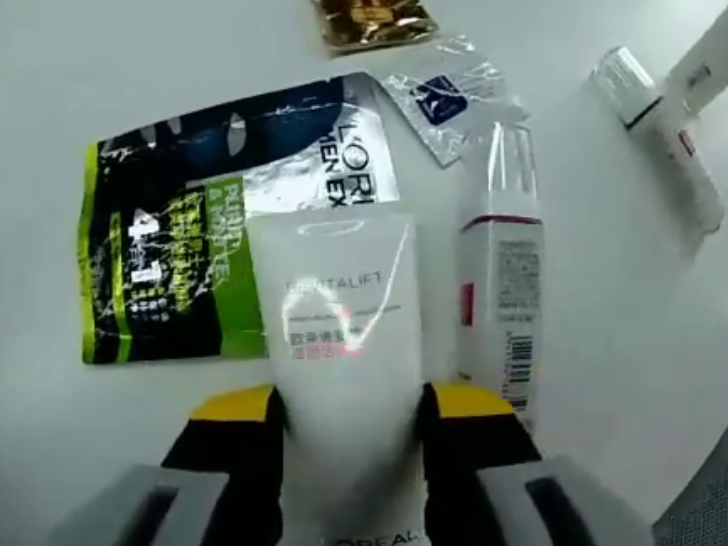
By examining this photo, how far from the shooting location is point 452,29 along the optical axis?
0.165 meters

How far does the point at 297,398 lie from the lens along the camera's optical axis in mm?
109

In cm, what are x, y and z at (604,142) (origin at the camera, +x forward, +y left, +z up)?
(15.8, -13.8, 6.8)

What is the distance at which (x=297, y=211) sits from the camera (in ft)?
0.464

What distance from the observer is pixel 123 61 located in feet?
0.512

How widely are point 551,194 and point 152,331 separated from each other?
0.194 meters

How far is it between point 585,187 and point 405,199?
0.320 feet

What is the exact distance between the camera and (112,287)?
13.5cm

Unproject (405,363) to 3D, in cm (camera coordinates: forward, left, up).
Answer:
(10.8, -1.3, -2.8)

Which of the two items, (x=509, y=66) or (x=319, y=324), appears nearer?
(x=319, y=324)

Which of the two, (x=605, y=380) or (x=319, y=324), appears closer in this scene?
(x=319, y=324)

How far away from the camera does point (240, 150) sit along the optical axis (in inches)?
5.71

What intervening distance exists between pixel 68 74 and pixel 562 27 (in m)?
0.350

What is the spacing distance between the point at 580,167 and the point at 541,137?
0.027m

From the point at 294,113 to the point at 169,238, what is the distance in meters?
0.080

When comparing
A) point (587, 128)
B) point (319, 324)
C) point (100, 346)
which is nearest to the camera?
point (319, 324)

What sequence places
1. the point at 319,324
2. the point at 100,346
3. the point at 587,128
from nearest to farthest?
the point at 319,324 → the point at 100,346 → the point at 587,128

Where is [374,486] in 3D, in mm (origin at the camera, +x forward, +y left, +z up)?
(117, -5, -81)

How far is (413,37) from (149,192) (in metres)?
0.159

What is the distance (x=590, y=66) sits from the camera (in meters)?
0.167

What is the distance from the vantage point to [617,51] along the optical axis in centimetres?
14.0

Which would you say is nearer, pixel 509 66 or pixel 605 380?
pixel 605 380

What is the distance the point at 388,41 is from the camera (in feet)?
0.524
